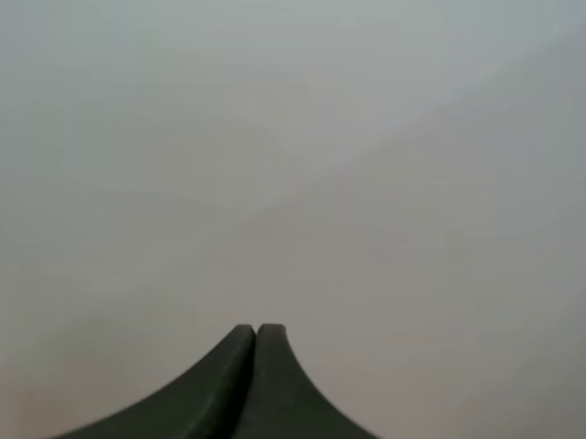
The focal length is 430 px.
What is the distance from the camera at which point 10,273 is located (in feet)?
1.224

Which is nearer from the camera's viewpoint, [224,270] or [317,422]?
[317,422]

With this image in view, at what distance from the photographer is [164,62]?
295mm

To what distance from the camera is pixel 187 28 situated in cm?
28.6

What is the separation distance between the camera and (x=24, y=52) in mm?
295

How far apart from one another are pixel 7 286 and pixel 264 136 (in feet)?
0.875

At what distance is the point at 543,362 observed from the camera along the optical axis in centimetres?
39.4

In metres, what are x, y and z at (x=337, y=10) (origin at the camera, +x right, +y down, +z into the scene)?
(0.029, -0.136, 0.279)

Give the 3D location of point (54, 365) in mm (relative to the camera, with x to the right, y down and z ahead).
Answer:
(-231, 142, 418)

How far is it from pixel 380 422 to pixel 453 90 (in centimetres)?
33.2

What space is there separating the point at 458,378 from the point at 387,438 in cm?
10.5

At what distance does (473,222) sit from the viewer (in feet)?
1.101

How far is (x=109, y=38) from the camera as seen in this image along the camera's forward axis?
29.0 centimetres

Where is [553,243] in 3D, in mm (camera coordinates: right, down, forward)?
(213, 20, 341)

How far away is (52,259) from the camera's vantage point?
1.199 ft

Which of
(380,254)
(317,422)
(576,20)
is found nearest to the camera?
(317,422)

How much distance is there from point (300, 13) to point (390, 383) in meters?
0.334

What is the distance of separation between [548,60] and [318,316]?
0.265m

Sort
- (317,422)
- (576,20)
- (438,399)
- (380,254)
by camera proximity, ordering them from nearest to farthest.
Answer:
(317,422), (576,20), (380,254), (438,399)

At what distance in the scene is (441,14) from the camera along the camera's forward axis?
0.908 feet

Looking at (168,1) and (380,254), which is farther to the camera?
(380,254)

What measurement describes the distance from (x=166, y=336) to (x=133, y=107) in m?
0.207

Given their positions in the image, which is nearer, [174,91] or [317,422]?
[317,422]
